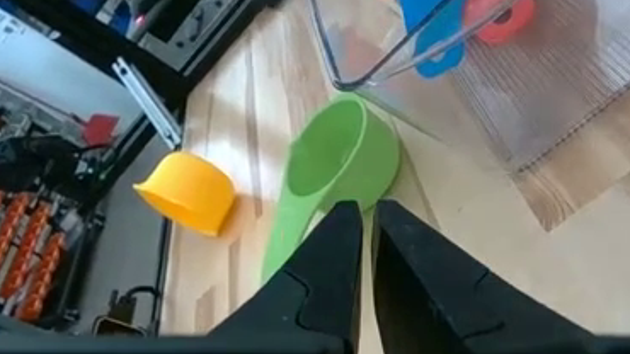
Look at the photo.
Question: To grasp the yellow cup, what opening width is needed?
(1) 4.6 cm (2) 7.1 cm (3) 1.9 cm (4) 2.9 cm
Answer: 2

